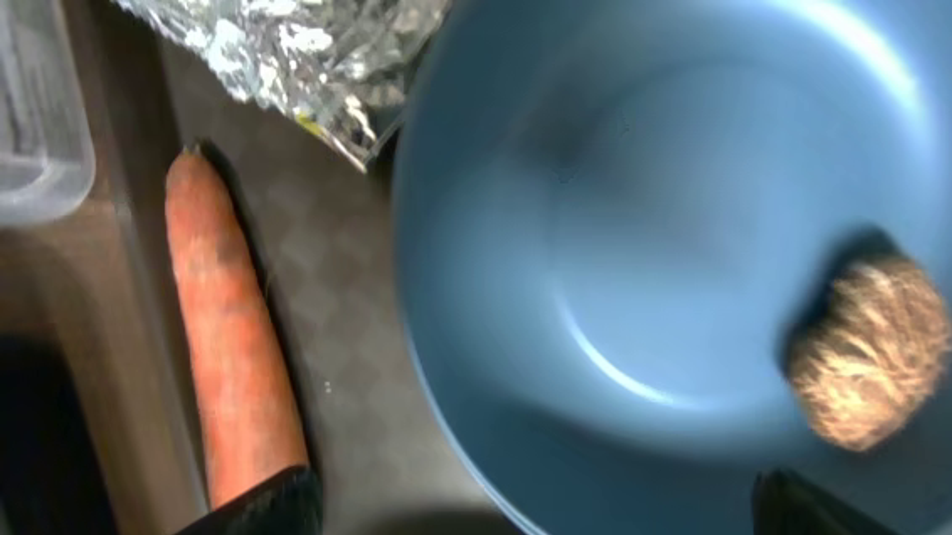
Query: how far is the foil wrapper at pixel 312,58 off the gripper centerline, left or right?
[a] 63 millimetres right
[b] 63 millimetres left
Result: [b]
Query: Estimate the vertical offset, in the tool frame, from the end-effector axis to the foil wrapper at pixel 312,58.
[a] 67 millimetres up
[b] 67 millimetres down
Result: [a]
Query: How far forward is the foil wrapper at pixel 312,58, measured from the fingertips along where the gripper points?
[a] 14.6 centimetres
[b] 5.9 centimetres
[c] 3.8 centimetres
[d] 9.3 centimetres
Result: [d]
